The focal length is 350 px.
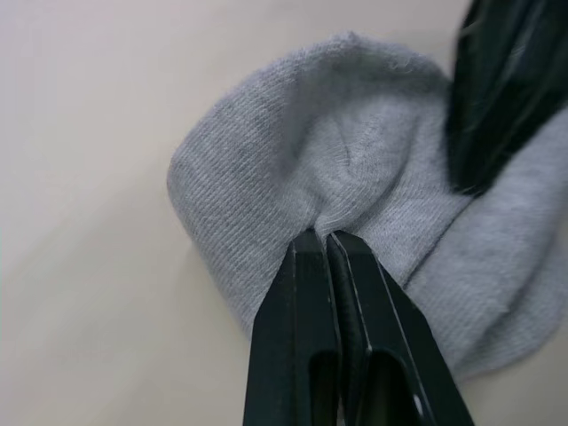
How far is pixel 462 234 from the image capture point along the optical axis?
0.292 ft

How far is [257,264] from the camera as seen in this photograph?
91 millimetres

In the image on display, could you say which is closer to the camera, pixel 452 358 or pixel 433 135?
pixel 452 358

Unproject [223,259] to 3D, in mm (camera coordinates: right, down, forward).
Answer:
(-15, 12, 90)

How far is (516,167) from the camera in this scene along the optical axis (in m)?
0.091

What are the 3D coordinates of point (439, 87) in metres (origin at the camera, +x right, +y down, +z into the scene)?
(0.048, -0.038, 0.107)

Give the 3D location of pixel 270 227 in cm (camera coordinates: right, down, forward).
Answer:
(-0.3, 0.4, 9.1)

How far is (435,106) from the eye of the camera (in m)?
0.107

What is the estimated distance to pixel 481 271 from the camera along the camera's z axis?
0.263 feet

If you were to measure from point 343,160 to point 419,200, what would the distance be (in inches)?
0.95

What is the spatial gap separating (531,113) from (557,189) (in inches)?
0.82

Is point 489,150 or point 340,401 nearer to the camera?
point 340,401

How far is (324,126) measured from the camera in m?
0.104

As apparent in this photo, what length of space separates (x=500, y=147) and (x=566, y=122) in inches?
0.64

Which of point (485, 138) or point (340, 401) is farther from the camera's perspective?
point (485, 138)

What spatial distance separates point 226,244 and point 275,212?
0.59 inches

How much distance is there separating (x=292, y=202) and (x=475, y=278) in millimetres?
48

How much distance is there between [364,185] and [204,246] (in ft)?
0.150

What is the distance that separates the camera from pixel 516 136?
9.1cm

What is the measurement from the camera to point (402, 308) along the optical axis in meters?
0.065

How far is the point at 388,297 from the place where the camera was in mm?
67
